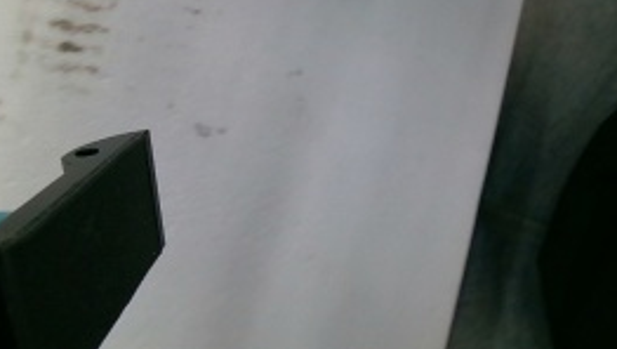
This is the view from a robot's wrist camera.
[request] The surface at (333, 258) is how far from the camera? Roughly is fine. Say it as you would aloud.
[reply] twenty-nine centimetres
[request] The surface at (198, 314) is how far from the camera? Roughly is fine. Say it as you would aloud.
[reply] twenty-nine centimetres
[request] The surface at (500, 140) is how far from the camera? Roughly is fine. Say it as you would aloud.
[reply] forty centimetres
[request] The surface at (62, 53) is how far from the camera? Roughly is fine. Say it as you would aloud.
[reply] twenty-seven centimetres
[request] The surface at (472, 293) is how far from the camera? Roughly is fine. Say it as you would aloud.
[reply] forty centimetres
